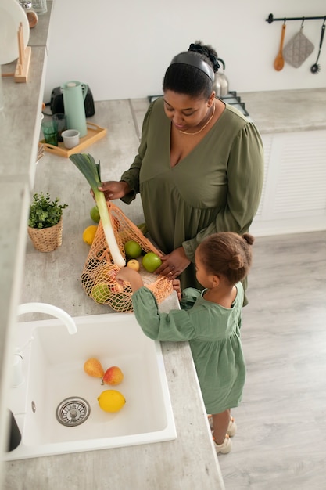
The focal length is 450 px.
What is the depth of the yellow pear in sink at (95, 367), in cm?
153.0
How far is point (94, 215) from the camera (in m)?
1.882
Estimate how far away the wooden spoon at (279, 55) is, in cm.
296.0
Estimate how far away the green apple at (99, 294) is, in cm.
150.1
